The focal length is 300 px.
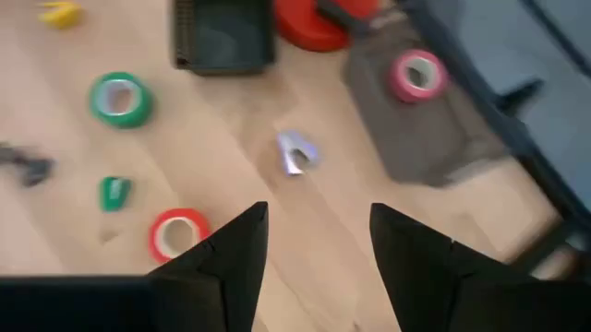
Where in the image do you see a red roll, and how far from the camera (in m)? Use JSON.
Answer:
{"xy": [178, 235], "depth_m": 0.344}

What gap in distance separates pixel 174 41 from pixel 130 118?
3.90 inches

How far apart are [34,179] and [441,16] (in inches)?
19.77

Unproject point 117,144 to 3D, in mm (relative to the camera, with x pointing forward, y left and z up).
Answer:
(352, 208, 24)

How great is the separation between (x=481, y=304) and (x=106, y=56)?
0.437 metres

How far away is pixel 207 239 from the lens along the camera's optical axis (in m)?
0.075

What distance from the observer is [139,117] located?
1.127ft

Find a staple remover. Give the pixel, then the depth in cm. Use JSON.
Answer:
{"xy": [294, 149], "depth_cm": 35.9}

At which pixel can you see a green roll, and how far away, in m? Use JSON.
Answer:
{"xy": [120, 99], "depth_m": 0.352}

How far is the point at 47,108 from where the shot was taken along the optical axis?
34.9 centimetres

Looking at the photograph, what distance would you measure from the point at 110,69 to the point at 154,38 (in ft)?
0.217

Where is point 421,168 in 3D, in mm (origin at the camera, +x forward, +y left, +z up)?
(383, -162, -5)

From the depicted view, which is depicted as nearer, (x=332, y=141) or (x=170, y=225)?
(x=170, y=225)

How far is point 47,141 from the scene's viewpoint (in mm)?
344

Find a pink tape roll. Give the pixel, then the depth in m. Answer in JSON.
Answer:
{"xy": [416, 76], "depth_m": 0.386}

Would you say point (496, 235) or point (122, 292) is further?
point (496, 235)

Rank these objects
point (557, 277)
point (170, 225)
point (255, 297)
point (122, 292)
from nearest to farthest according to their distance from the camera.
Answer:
point (122, 292), point (255, 297), point (170, 225), point (557, 277)

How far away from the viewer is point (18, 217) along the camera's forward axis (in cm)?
32.9

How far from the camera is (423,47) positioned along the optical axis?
1.314 feet

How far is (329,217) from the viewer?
365mm

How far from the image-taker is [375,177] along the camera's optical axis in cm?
37.7
